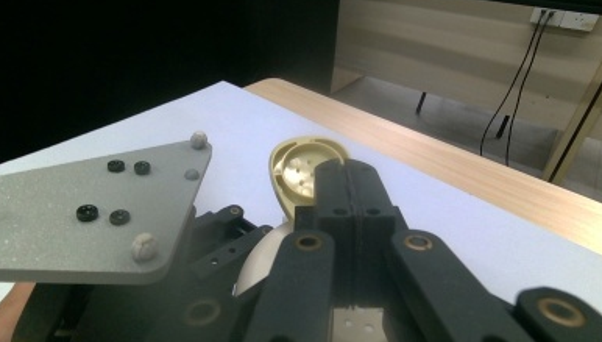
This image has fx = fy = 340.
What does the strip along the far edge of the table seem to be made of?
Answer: It seems to be made of light wood or a wood-look laminate.
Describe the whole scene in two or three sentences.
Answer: A dark gripper reaches over a table with a white surface and a wood-look edge, with a rounded yellowish-beige object just beyond its tips. A flat grey plate with small balls and black fasteners juts in from the left. In the background there are a dark area, a pale wall or panel, and two black cables hanging from a white outlet.
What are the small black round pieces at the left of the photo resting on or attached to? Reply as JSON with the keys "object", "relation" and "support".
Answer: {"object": "small black round pieces", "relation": "on", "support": "flat grey plate"}
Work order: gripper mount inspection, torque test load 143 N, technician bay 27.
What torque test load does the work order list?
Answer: The work order lists a test load of 143 N.
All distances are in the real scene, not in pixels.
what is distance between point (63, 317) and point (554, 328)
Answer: 11.1 centimetres
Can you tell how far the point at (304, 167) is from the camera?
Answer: 13.9 centimetres
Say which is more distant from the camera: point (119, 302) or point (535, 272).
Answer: point (535, 272)
